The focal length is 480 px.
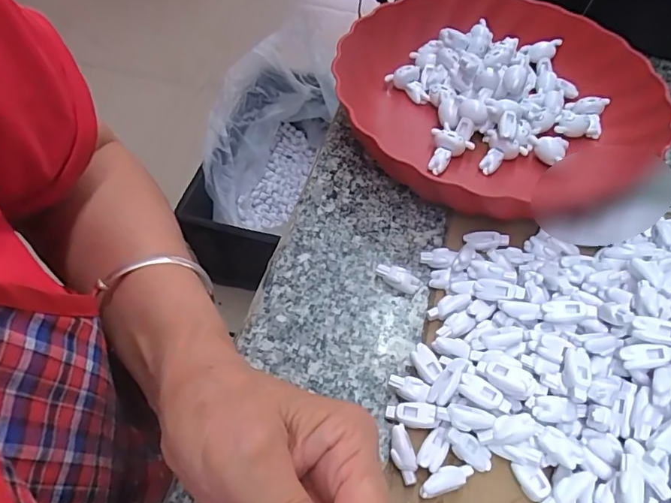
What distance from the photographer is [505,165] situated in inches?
14.37

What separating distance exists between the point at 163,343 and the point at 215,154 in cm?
93.4

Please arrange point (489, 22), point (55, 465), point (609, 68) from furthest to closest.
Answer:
point (489, 22)
point (609, 68)
point (55, 465)

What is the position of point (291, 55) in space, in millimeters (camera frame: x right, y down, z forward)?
(-113, -522, 1342)

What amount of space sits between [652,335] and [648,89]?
8.79 inches

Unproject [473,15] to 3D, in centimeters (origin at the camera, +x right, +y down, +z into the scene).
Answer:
(12.6, -21.3, 44.1)

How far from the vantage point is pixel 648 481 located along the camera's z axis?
0.670 feet

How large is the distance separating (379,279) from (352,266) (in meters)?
0.02

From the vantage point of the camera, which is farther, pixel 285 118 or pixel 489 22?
pixel 285 118

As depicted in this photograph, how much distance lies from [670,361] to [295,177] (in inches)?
46.81

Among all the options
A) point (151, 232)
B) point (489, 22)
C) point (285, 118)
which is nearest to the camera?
point (151, 232)

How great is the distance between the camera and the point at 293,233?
33.1 cm

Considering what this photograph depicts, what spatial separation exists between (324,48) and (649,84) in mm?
1063

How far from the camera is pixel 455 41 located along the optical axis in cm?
40.4

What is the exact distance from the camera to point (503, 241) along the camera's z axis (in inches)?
12.30

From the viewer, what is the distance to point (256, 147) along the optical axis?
1220 mm

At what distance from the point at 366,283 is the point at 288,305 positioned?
5.1 cm

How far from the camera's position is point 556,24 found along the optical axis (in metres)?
0.42

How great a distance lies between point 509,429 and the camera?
0.749ft

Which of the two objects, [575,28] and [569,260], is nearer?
[569,260]

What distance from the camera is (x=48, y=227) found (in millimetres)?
288

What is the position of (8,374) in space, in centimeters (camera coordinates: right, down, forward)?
(-11.3, 4.3, 17.5)

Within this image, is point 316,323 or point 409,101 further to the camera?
point 409,101
